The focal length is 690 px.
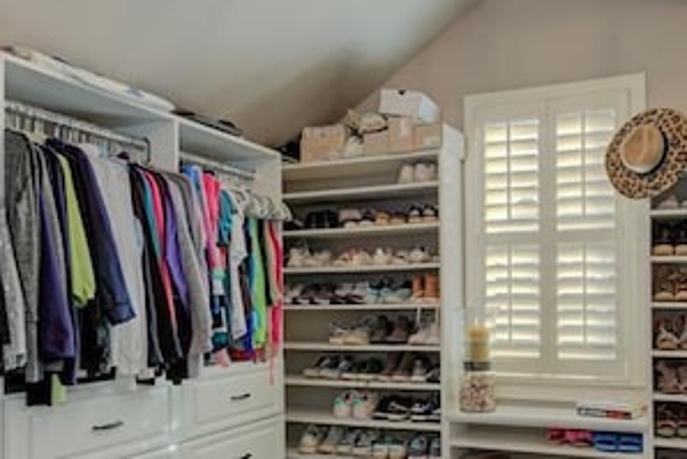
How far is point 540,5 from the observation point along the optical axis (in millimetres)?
3832

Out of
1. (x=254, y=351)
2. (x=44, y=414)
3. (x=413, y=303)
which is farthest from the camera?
(x=413, y=303)

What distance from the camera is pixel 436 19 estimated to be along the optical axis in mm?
3893

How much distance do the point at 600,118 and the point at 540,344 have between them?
1.22 m

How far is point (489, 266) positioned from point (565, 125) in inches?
33.1

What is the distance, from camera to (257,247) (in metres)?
3.11

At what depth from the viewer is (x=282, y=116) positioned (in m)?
3.98

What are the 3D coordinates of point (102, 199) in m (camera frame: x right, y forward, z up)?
(-0.76, 2.32, 0.09)

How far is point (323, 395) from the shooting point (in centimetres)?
406

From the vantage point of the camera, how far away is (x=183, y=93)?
11.1ft

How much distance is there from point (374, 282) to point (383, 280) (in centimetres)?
5

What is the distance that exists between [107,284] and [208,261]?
541mm

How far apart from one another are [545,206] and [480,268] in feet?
1.59

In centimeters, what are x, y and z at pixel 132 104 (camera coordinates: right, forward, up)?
(-77, 273, 45)

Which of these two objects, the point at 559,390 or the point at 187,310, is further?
the point at 559,390

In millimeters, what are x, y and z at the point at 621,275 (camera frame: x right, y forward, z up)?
(1427, 3439, -238)

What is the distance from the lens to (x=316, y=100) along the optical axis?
4038 mm

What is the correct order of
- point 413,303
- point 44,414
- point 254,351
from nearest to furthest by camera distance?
1. point 44,414
2. point 254,351
3. point 413,303

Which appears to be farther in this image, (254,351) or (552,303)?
(552,303)

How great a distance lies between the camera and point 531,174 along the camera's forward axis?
3.72 metres

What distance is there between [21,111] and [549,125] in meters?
2.49

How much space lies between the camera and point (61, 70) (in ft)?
7.96

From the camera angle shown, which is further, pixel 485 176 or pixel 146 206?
pixel 485 176
